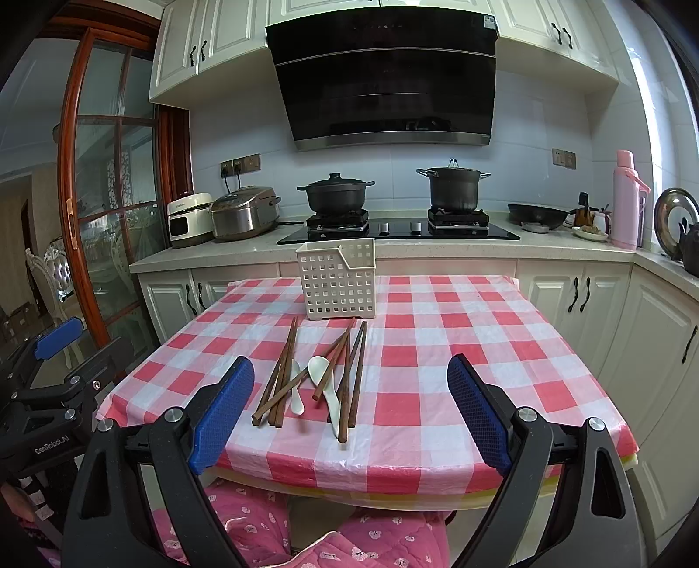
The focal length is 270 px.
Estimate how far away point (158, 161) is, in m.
1.150
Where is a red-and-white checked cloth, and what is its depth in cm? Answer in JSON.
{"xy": [436, 372], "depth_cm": 36.8}
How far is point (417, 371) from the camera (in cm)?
37.6
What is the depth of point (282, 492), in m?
0.267
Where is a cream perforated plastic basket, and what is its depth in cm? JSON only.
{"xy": [336, 279], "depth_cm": 51.5}
